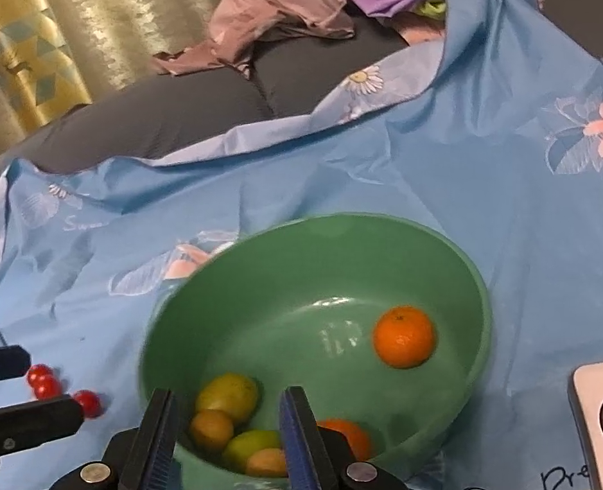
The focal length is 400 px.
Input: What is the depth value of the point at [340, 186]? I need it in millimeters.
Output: 485mm
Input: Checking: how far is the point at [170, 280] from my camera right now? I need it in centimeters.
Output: 36.5cm
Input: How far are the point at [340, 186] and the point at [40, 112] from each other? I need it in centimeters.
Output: 93.9cm
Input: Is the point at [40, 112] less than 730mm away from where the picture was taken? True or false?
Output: false
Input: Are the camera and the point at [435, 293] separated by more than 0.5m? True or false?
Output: false
